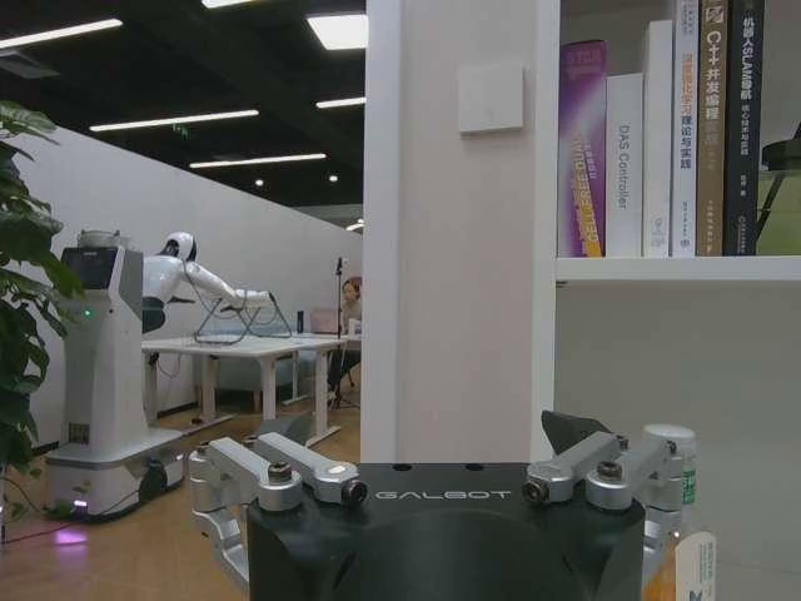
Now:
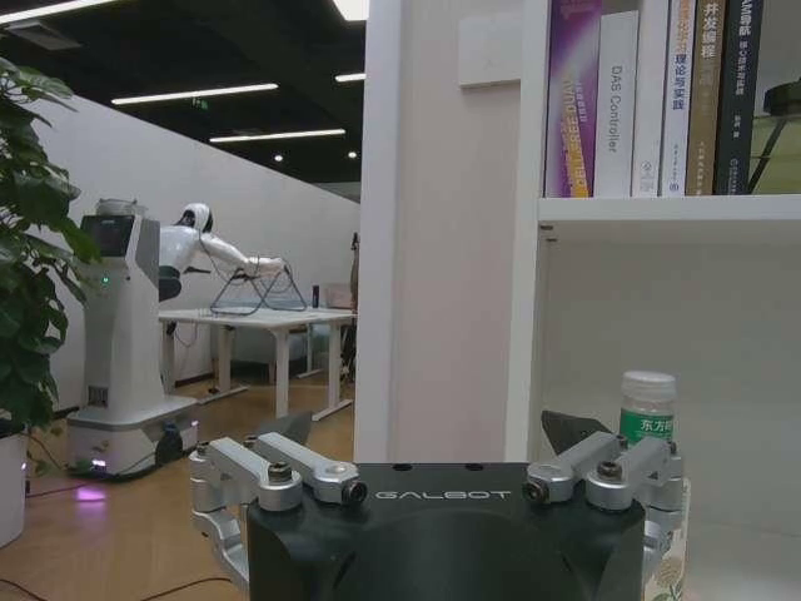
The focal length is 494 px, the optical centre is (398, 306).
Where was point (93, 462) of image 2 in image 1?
[74, 503]
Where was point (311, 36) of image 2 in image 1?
[291, 64]
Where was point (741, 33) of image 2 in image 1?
[743, 97]
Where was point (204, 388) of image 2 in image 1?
[188, 419]
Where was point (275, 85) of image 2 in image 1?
[256, 112]
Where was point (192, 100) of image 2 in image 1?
[171, 127]
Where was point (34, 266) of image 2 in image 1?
[13, 301]
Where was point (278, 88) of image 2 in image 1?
[259, 114]
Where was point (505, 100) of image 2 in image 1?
[504, 147]
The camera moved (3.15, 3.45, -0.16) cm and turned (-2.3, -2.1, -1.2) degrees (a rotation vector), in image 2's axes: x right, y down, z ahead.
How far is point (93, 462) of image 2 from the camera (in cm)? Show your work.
Same point in image 1: (74, 503)
Lens distortion: small
With the camera's turn undone = (74, 503) rotated by (2.3, 2.1, 1.2) degrees = (100, 470)
Disparity in y = 470 - 462 = 8 px, too small to triangulate
Estimated depth ≈ 225.3 cm
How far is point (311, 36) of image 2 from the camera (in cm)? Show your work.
Same point in image 1: (291, 64)
Lens distortion: small
With the camera's turn undone = (291, 64) rotated by (2.3, 2.1, 1.2) degrees = (313, 39)
Disparity in y = 39 - 36 = 3 px, too small to triangulate
Estimated depth ≈ 563.0 cm
